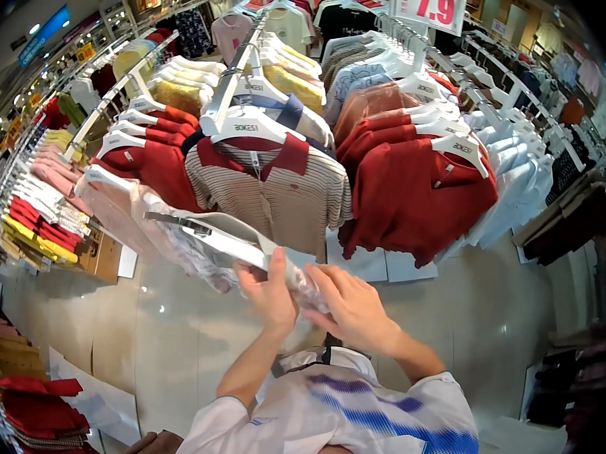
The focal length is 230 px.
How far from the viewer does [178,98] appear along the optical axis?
61.1cm

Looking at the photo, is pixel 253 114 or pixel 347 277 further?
pixel 253 114

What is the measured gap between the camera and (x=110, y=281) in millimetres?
1464

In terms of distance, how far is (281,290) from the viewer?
0.949 feet

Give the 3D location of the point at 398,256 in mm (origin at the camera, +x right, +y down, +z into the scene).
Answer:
(713, 218, 1629)

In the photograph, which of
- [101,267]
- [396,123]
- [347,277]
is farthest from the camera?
[101,267]

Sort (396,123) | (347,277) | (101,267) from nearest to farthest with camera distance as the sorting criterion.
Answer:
(347,277), (396,123), (101,267)

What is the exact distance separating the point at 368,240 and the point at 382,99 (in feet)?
1.505

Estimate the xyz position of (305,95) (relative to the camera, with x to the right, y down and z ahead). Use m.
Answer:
(0.011, -0.370, 0.582)

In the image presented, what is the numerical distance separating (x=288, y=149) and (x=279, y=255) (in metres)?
0.236

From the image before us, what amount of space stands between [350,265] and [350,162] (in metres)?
1.271

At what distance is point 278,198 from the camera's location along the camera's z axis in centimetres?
62.2

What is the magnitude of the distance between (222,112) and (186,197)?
0.447 metres

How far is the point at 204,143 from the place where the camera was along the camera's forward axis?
474 millimetres

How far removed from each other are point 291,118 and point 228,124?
17.8cm

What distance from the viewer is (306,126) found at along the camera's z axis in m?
0.540

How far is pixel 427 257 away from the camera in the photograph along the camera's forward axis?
84.7cm

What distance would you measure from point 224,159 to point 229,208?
255 mm

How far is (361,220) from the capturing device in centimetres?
64.8

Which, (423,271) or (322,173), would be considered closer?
(322,173)

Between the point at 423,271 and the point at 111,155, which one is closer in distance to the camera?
the point at 111,155

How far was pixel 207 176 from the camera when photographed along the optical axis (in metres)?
0.580

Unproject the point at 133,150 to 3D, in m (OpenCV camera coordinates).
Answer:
(-0.471, -0.218, 0.500)
